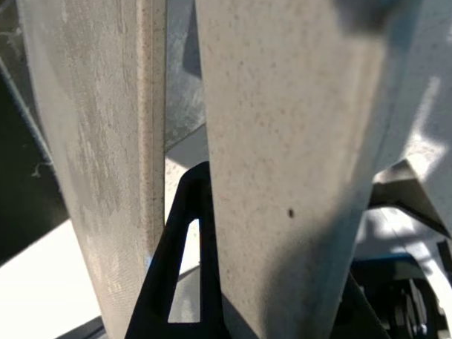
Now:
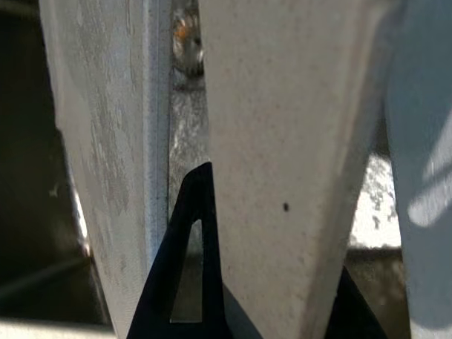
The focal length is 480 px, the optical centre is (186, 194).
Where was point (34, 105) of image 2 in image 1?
out of view
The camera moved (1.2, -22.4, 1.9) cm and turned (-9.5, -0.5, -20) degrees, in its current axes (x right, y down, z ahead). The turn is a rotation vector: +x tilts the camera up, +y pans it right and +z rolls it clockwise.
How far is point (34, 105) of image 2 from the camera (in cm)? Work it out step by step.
Match in image 1: out of view, so can't triangulate
Depth by eye: about 67.7 cm
